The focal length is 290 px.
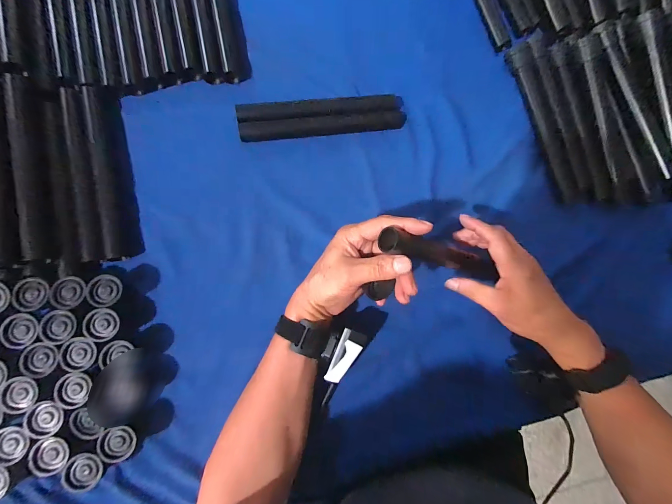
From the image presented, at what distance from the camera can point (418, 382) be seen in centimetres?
39.1

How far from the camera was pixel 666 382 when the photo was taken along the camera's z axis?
4.050 ft

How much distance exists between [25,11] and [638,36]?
845 millimetres

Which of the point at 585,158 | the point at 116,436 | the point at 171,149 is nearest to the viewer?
the point at 116,436

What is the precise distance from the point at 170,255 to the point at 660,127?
0.72 meters

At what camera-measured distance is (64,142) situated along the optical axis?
0.36 meters

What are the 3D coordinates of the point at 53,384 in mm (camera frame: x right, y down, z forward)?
(-291, 137, 298)

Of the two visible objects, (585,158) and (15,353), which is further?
(585,158)

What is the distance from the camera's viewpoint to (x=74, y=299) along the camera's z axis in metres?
0.31

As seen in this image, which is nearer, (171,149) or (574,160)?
(171,149)

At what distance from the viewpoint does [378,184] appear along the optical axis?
1.380 feet

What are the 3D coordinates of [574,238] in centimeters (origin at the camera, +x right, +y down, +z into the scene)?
(35.4, -2.1, 42.8)

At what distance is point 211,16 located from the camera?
405 mm

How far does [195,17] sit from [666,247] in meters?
0.78

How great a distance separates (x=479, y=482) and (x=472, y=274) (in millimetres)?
257

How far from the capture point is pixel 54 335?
30.4 centimetres

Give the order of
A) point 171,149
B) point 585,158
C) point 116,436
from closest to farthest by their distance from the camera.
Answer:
point 116,436 < point 171,149 < point 585,158

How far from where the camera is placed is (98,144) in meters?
0.36

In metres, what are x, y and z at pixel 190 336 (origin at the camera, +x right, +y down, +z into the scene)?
(-0.176, 0.102, 0.349)

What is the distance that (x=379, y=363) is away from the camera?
1.237 feet

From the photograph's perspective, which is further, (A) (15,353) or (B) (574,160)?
(B) (574,160)

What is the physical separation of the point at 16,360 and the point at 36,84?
32.2 centimetres

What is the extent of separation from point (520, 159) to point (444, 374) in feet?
1.12
